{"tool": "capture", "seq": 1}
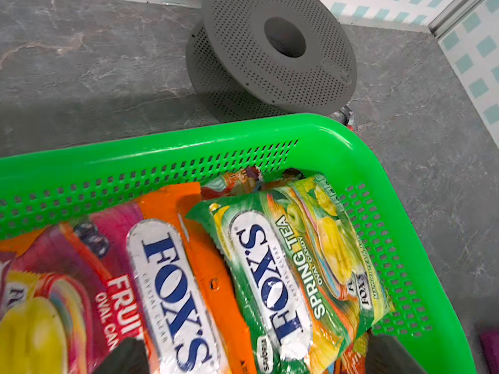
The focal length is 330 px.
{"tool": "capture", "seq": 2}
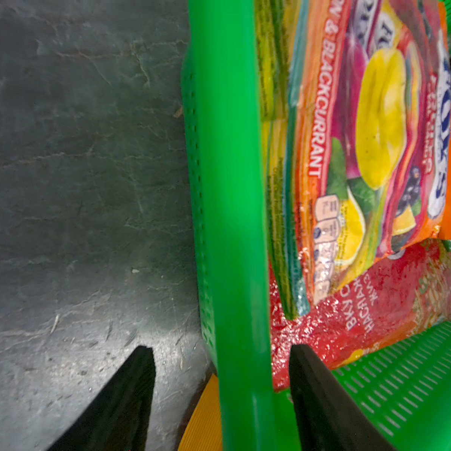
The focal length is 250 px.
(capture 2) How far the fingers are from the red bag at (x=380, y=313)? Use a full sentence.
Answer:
From the fingertips, the distance to the red bag at (x=380, y=313) comes to 11.9 centimetres.
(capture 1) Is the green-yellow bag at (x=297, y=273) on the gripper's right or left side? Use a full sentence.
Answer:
To grasp the green-yellow bag at (x=297, y=273), the jaws have to slide right.
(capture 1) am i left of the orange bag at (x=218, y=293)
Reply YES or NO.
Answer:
NO
